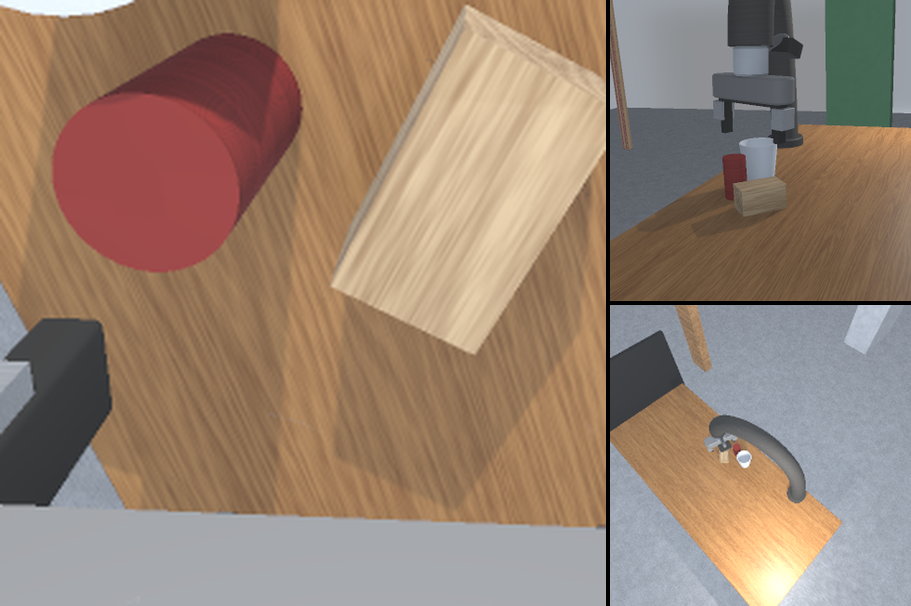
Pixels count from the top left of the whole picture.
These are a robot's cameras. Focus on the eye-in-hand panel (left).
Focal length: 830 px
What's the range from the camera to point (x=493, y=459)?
Estimated at 276 millimeters.
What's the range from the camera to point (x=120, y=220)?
Estimated at 179 millimeters.
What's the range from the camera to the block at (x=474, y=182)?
Estimated at 192 millimeters.
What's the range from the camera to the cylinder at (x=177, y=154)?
Estimated at 170 millimeters.
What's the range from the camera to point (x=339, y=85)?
Estimated at 228 millimeters.
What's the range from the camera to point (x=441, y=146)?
Estimated at 189 millimeters.
